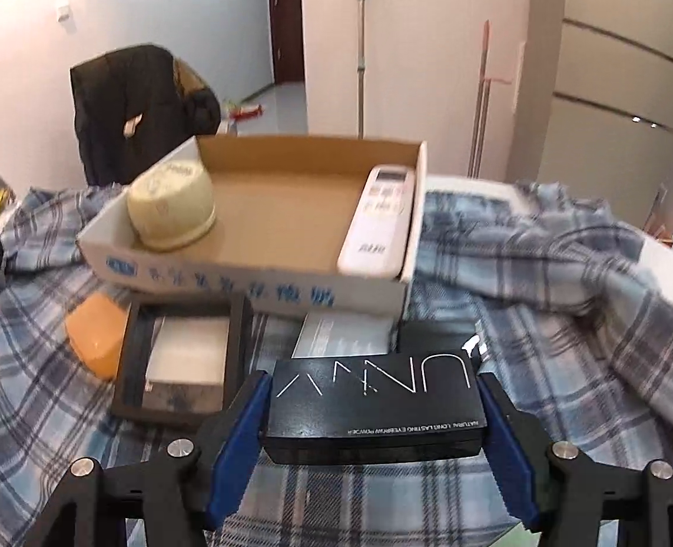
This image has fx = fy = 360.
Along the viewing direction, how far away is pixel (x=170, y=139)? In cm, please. Around 123.9 cm.
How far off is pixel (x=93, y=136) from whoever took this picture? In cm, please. Around 114.3 cm.
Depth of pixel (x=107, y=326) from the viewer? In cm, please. Around 18.9 cm.
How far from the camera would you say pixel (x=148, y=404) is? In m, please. Around 0.156 m.
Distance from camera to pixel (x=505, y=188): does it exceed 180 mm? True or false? True.
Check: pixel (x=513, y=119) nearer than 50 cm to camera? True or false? False.
